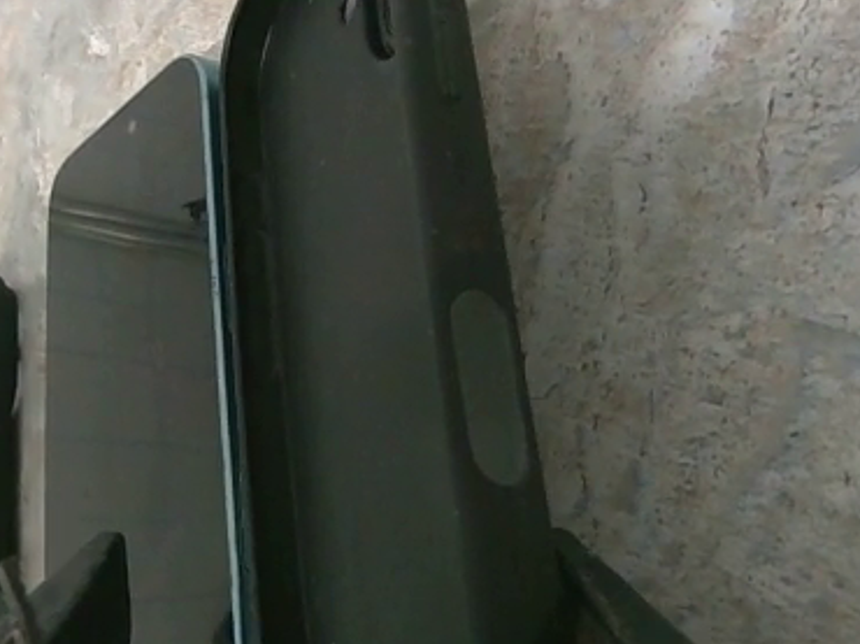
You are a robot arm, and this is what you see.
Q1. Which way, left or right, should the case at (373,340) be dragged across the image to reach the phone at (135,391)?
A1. Left.

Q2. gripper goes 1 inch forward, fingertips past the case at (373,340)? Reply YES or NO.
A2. NO.

